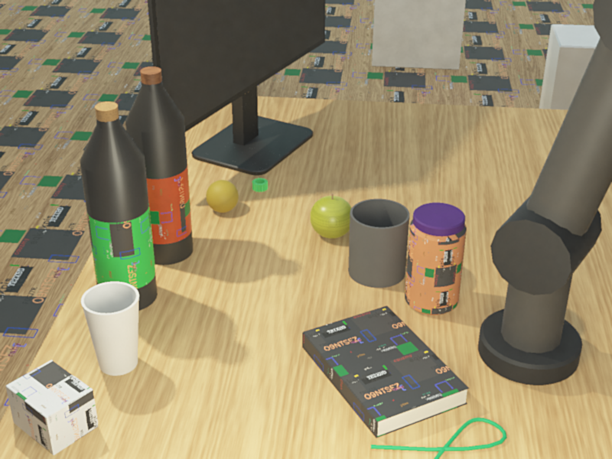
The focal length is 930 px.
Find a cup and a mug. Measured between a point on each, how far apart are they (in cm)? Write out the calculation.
Cup: at (113, 327), depth ≈ 120.0 cm
Mug: at (378, 245), depth ≈ 139.0 cm
Gap in the image plane ≈ 37.1 cm
Depth gap = 139.0 - 120.0 = 19.0 cm
Straight-line distance = sqrt(gap in the image plane^2 + depth gap^2) = sqrt(37.1^2 + 19.0^2) = 41.7 cm
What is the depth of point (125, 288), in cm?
124.6
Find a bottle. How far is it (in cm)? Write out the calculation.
Location: (118, 206)
Opposite edges: (86, 210), (148, 202)
Size in the image = sqrt((148 - 86)^2 + (210 - 202)^2) = 63 px
Real size ≈ 8.6 cm
Depth = focal length * real size / size in the image = 930 * 8.6 / 63 = 127.0 cm
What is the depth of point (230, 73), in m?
1.693
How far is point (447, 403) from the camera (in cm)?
119.0
